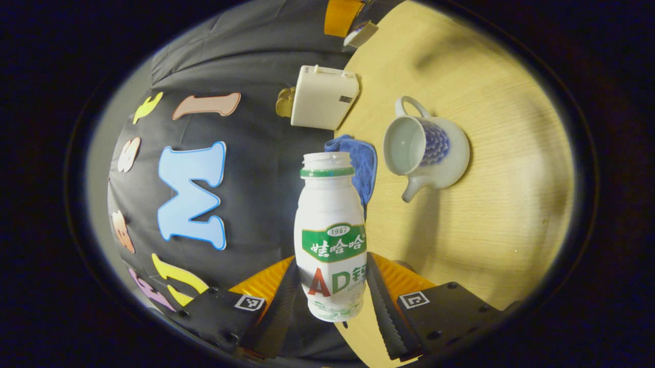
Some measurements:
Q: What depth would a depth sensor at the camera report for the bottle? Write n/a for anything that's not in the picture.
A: Estimated at 9.7 cm.
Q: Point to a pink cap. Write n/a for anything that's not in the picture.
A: n/a
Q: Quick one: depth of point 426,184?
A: It's about 14.2 cm away.
